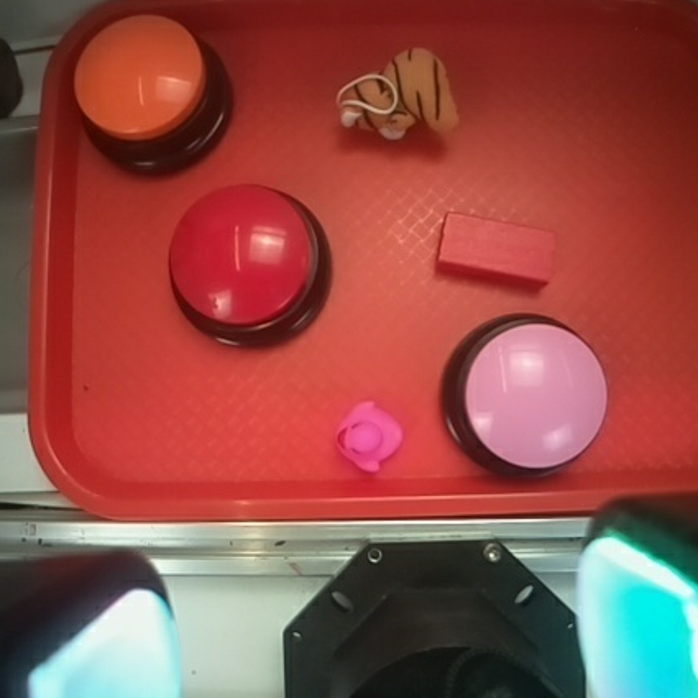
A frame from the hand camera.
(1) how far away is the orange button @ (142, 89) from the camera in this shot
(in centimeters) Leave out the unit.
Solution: 26.5
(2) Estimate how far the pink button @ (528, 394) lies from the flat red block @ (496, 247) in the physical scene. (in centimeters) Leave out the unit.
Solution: 8.2
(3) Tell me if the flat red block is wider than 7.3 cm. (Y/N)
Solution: N
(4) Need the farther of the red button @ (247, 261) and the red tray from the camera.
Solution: red tray
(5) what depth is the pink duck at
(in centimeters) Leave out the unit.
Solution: 27.7
